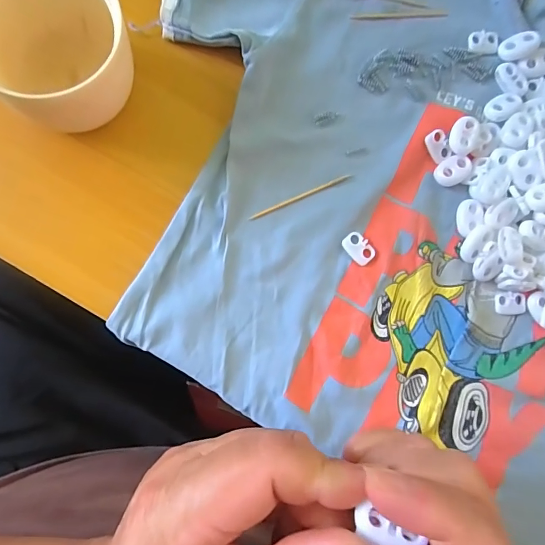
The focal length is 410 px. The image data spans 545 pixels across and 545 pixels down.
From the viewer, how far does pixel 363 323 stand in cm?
22.2

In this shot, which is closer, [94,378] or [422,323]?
[422,323]

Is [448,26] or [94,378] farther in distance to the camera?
[94,378]

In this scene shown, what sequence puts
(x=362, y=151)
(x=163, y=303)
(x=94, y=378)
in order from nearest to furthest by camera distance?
(x=163, y=303) < (x=362, y=151) < (x=94, y=378)

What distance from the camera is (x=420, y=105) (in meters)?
0.238

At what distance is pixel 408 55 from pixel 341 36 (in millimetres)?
41

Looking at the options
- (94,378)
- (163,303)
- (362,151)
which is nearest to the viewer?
(163,303)

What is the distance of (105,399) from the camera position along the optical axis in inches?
11.47

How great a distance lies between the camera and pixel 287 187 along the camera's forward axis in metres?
0.222

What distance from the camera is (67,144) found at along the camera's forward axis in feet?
0.685

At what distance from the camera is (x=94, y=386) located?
29.1cm

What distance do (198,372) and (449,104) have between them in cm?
20.8

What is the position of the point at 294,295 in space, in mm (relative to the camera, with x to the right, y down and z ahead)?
(12, 12, 219)

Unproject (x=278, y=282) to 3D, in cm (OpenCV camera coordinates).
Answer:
(0.3, 0.5, 21.9)

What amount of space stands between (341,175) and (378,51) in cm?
7.9

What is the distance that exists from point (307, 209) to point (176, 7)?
12.7 cm

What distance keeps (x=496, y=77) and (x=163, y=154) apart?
0.656 ft

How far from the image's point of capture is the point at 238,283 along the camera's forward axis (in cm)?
21.6

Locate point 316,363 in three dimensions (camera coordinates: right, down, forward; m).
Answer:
(0.023, 0.048, 0.218)

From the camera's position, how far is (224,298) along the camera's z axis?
21.4cm

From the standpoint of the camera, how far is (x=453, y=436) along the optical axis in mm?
226

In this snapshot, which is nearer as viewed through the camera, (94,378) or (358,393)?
(358,393)

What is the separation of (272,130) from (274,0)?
0.253 feet
